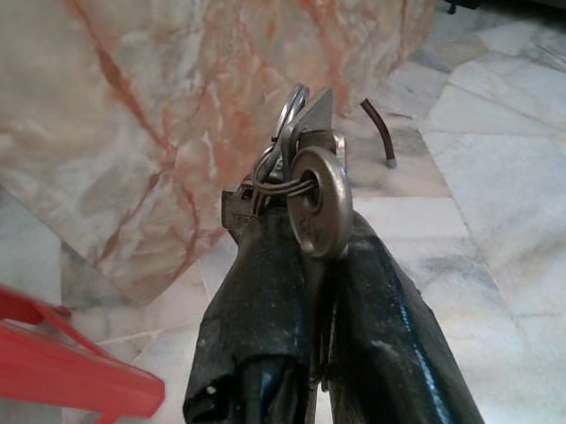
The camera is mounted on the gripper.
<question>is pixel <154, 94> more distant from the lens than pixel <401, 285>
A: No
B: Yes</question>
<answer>B</answer>
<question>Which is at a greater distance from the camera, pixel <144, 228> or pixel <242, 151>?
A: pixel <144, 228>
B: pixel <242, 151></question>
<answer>B</answer>
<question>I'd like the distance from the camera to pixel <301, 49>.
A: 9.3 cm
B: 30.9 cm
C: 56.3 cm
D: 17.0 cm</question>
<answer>C</answer>
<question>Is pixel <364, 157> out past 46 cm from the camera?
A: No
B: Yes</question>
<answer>B</answer>
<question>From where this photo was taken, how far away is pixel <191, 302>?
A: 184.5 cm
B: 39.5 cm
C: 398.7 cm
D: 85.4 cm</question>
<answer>D</answer>
